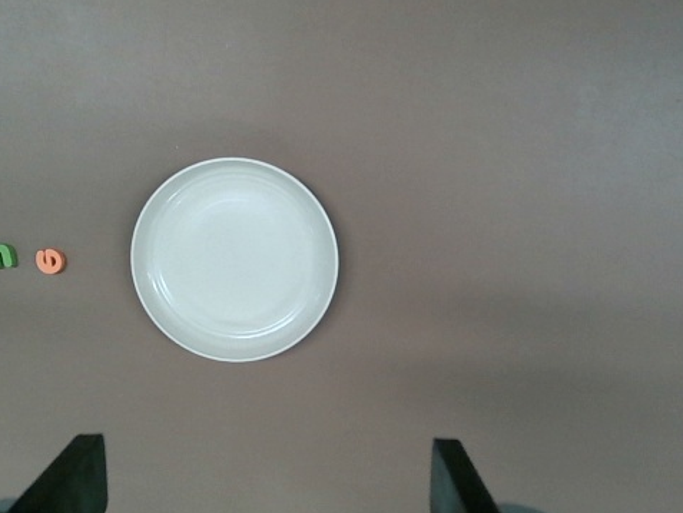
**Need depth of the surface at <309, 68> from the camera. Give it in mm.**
Maybe 519 mm.

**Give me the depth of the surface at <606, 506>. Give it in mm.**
Somewhere near 616 mm.

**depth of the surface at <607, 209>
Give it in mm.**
Roughly 557 mm from the viewpoint.

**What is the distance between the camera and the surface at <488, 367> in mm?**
Roughly 581 mm from the viewpoint.

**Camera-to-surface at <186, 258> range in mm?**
I'd estimate 542 mm.

